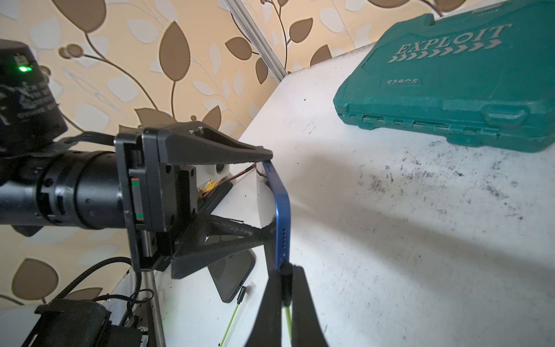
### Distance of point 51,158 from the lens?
Estimated at 14.7cm.

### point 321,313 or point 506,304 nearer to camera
That's point 506,304.

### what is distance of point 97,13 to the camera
Around 46.5cm.

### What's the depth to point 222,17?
It's 63.7cm away.

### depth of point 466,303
14.8cm from the camera.

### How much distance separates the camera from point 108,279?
56.3cm.

